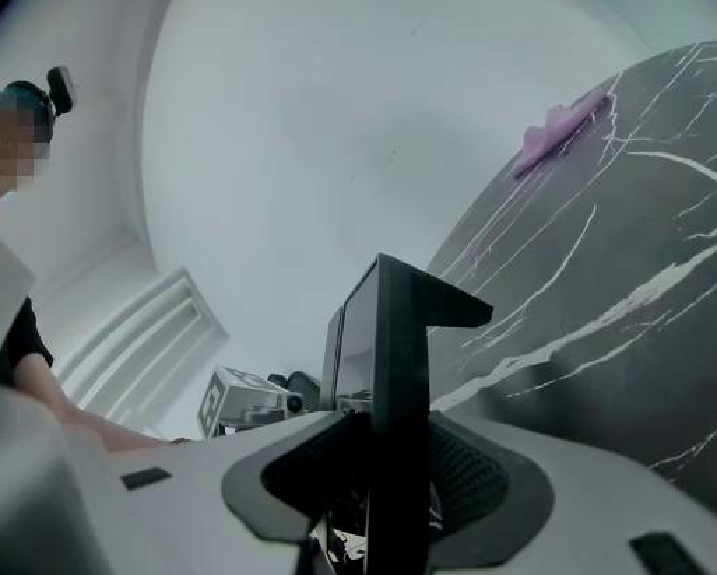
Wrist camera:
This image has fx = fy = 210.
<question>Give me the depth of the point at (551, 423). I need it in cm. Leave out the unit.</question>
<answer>7.6</answer>
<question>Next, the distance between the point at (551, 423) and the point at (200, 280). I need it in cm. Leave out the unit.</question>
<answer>177.7</answer>
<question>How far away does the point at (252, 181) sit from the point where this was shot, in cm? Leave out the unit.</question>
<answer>81.2</answer>
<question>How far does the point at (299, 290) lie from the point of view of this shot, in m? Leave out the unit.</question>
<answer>1.031</answer>
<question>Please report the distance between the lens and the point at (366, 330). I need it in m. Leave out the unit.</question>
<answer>0.113</answer>
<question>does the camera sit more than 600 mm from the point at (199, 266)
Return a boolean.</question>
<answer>True</answer>
